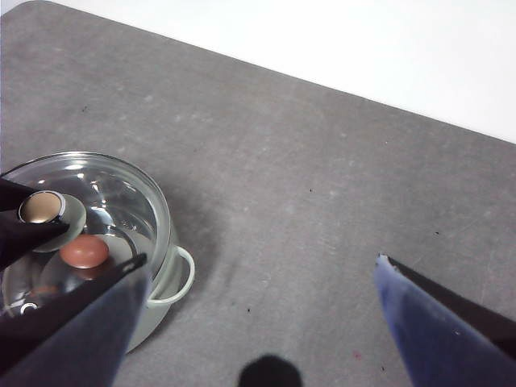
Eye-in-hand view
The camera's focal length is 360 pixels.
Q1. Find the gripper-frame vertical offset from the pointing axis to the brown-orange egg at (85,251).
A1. down: 0.156 meters

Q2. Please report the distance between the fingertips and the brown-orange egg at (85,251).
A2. approximately 0.383 meters

